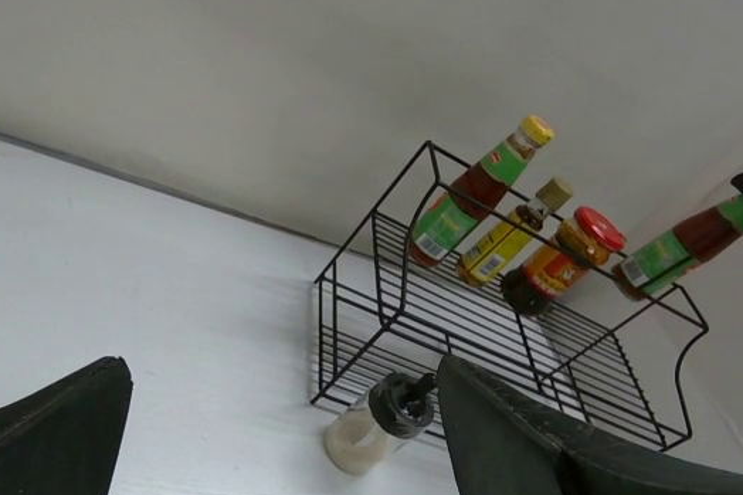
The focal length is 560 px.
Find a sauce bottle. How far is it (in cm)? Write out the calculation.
Pixel: (705, 234)
Opposite edges: (680, 222), (708, 260)
Size in the image = √((708 - 680)² + (260 - 222)²) = 47 px
Actual size ≈ 5.0 cm
Distance = focal length · actual size / size in the image = 560 · 5.0 / 47 = 59.6 cm
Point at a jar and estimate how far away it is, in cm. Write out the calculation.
Pixel: (589, 234)
Opposite edges: (513, 309), (608, 220)
Size in the image = √((608 - 513)² + (309 - 220)²) = 130 px
Actual size ≈ 14.4 cm
Distance = focal length · actual size / size in the image = 560 · 14.4 / 130 = 62.0 cm
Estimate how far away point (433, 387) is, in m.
0.51
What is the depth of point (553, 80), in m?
0.69
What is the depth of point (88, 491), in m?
0.12
